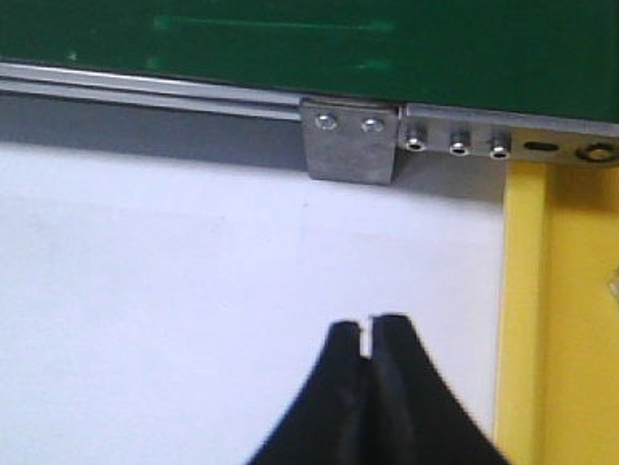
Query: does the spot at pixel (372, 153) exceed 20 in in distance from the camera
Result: No
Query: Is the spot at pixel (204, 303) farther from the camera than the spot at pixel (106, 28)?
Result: Yes
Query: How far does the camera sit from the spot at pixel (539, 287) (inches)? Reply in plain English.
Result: Measured from the camera, the spot at pixel (539, 287) is 11.0 in away.
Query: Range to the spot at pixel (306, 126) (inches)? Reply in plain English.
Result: The depth of the spot at pixel (306, 126) is 10.8 in.
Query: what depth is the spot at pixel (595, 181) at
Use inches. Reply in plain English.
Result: The spot at pixel (595, 181) appears at a camera distance of 12.5 in.
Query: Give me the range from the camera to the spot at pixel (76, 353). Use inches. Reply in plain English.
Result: The distance from the camera to the spot at pixel (76, 353) is 12.1 in.
